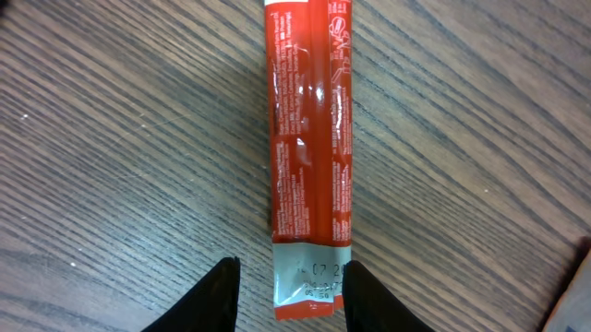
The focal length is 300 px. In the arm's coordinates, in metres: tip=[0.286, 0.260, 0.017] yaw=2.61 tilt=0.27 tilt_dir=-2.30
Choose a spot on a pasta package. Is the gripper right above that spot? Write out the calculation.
Pasta package: pixel (307, 23)
Spot straight below the gripper: (290, 254)
Offset right in the picture: about 0.005 m
Offset up in the picture: about 0.080 m
Picture right, in the arm's axes = (cos(yaw), sin(yaw)) = (cos(2.61), sin(2.61)) = (-0.862, 0.507)
Picture up, in the arm's axes = (-sin(yaw), cos(yaw)) = (-0.507, -0.862)
Move = offset right * picture right + offset up * picture up = 0.005 * (-0.862, 0.507) + 0.080 * (-0.507, -0.862) = (-0.045, -0.066) m
New position = tip + move = (0.286, 0.260) + (-0.045, -0.066) = (0.241, 0.194) m
Distance to move = sqrt((-0.045)^2 + (-0.066)^2) = 0.080 m
Lined up (within 0.02 m)? 0.080 >= 0.02, so no
